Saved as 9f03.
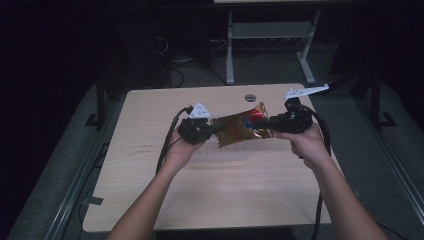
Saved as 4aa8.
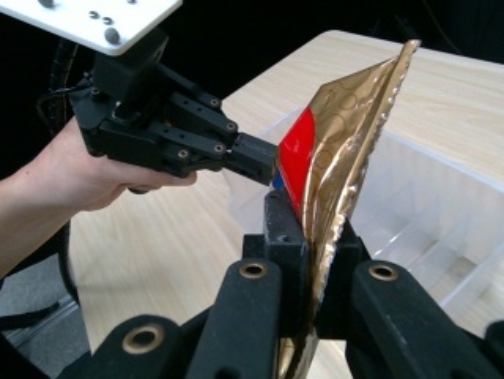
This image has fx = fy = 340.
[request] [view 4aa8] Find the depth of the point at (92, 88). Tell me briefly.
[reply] About 205 millimeters.
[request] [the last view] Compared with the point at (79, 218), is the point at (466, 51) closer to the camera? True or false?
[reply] false
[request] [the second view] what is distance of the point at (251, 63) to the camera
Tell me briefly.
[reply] 968 millimeters from the camera.
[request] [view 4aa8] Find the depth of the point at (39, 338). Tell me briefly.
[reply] Depth: 1397 millimeters.
